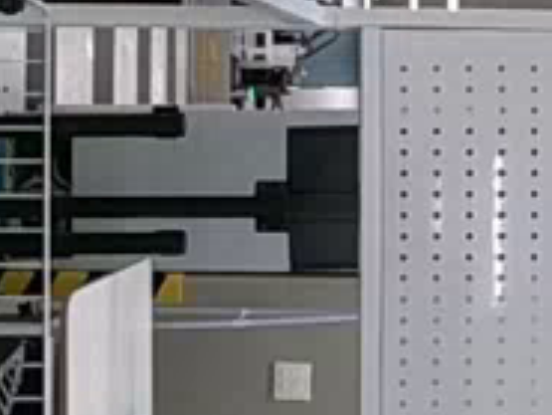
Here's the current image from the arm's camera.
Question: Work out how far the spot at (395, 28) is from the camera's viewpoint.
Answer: The spot at (395, 28) sits about 48.7 centimetres away.

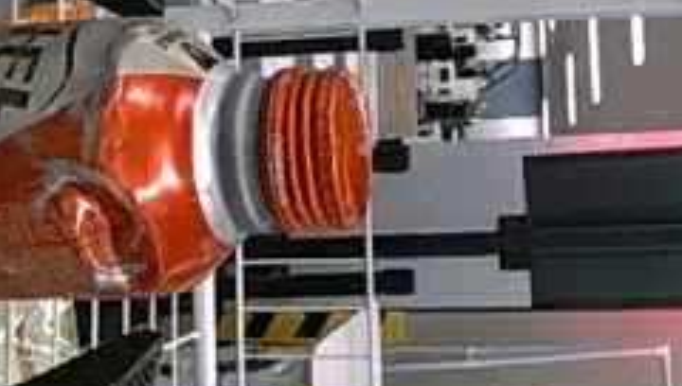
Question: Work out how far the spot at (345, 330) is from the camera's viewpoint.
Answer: The spot at (345, 330) sits about 119.8 centimetres away.

